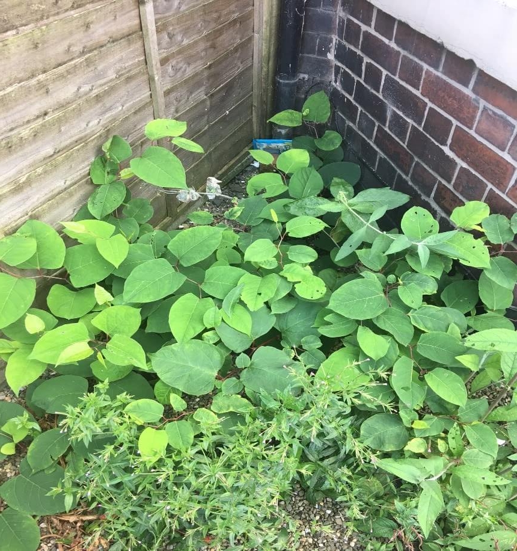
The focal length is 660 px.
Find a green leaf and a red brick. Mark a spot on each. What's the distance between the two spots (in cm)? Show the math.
Green leaf: at (189, 366), depth ≈ 131.7 cm
Red brick: at (450, 98), depth ≈ 148.4 cm
Gap in the image plane ≈ 81.0 cm
Depth gap = 148.4 − 131.7 = 16.7 cm
Total distance = √(gap in the image plane² + depth gap²) = √(81.0² + 16.7²) = 82.7 cm
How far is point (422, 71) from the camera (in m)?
1.549
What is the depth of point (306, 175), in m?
1.662
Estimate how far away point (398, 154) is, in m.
1.715
